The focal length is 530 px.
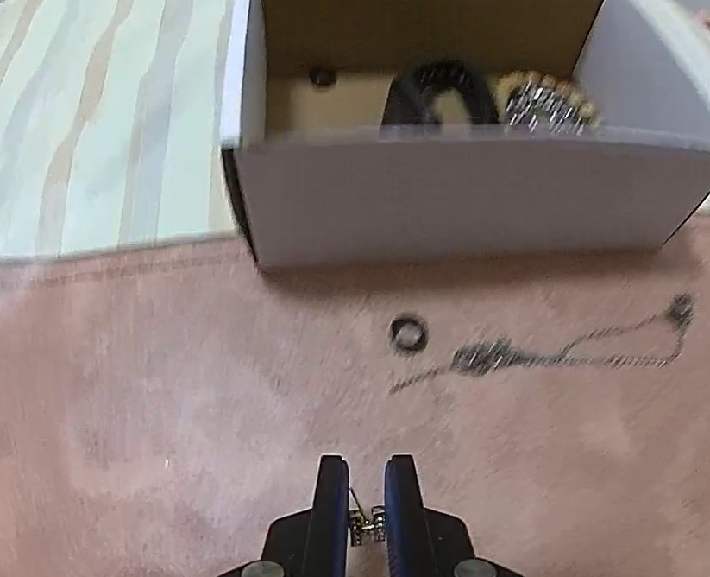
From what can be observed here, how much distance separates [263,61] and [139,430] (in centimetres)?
16.8

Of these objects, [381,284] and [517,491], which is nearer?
[517,491]

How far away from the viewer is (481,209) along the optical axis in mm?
178

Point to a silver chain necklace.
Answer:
(565, 355)

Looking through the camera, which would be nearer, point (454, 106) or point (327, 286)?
point (327, 286)

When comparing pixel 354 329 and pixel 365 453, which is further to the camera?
pixel 354 329

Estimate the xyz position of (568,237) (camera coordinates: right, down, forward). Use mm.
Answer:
(86, -21, 201)

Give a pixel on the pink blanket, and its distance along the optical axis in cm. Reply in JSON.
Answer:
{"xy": [99, 480], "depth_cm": 15.8}

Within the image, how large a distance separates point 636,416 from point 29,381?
233 millimetres

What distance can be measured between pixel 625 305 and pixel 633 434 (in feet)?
0.181

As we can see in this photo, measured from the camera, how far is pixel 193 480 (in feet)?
0.529

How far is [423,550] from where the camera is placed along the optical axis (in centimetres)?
8.4

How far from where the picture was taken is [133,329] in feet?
0.611

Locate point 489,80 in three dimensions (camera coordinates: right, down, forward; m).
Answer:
(0.070, -0.110, 0.257)

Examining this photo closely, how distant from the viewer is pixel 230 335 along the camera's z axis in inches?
7.36

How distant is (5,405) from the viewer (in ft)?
0.551

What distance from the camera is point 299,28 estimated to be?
23.0 centimetres

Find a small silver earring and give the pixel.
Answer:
[367, 521]

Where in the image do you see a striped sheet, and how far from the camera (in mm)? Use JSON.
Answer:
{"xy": [39, 126], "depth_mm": 238}

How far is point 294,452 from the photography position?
0.551 feet

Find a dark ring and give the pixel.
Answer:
(410, 335)

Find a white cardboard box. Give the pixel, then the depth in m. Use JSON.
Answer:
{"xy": [479, 195], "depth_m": 0.171}

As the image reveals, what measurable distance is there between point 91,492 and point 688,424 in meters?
0.226
